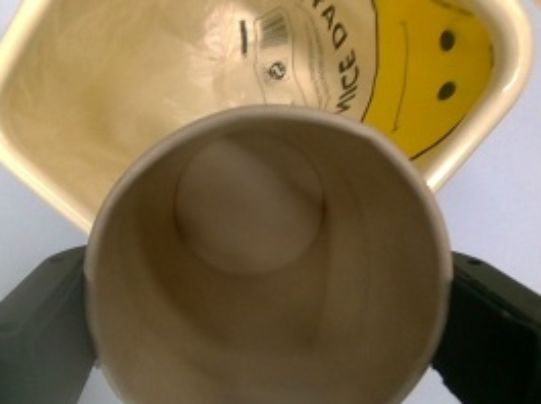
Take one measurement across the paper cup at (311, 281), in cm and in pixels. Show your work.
Actual span ≈ 6.9 cm
Endpoints: (86, 281), (448, 281)
Span in pixels = 448 − 86 = 362 px
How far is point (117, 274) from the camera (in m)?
0.098
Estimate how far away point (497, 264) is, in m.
0.324
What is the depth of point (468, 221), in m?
0.317
